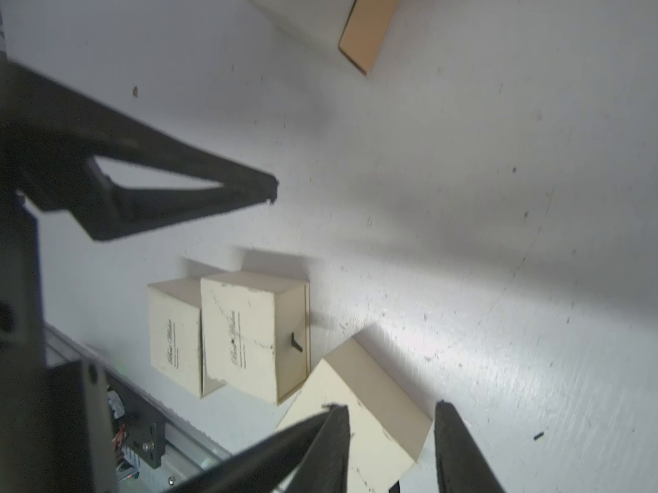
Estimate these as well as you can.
the closed-looking cream box located at <255, 306> horizontal side vs hand = left
fingertip plane to the closed-looking cream box located at <255, 306> (cm) = 9.1
